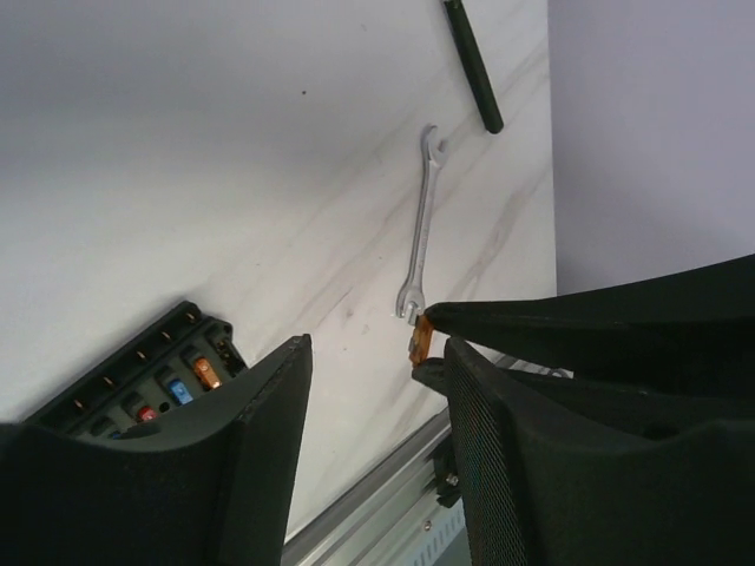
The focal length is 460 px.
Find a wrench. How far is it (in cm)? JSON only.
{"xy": [409, 303], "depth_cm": 39.8}
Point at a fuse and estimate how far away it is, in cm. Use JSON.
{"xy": [177, 386], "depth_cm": 21.2}
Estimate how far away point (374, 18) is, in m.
0.34
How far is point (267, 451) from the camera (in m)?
0.10
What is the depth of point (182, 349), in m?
0.22
